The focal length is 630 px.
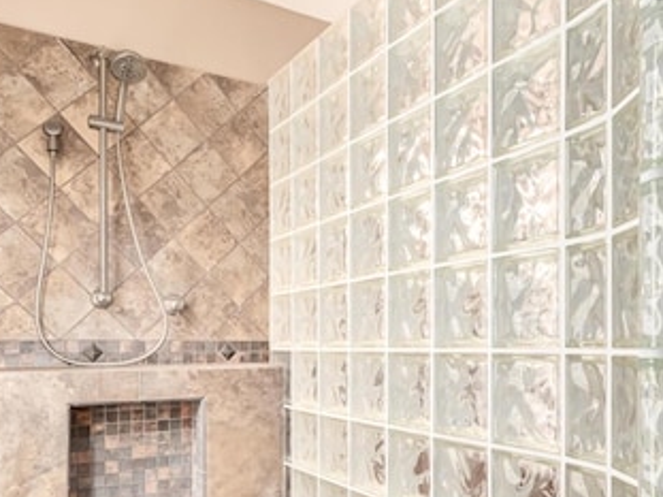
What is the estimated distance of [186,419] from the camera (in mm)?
2103

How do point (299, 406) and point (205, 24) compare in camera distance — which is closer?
point (299, 406)

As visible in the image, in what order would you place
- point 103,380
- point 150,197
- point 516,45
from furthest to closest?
point 150,197
point 103,380
point 516,45

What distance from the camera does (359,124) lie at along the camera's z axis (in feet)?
5.91

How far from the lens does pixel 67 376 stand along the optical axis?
188 cm

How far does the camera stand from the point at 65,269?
6.89 ft

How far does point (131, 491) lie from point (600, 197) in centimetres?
170

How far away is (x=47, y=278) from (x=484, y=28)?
1511 mm

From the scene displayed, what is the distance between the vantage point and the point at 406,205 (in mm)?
1573

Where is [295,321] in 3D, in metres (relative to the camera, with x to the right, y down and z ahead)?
(-0.12, 0.25, 2.15)

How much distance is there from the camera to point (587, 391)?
1.01 metres

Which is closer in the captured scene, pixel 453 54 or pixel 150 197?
pixel 453 54

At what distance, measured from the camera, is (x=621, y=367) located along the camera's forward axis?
3.03 feet

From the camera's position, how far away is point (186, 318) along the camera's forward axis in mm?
2264

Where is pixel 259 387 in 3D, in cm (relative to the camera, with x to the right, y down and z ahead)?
(-24, 47, 212)

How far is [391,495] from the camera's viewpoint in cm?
150

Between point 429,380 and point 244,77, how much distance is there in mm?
1516

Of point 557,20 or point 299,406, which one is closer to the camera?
point 557,20

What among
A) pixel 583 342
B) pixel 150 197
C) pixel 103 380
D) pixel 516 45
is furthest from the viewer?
pixel 150 197

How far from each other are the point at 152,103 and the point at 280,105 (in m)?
0.44

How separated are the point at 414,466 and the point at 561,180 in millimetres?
760

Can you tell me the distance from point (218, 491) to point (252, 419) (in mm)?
255

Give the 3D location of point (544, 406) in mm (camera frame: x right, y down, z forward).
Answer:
(395, 292, 1117)
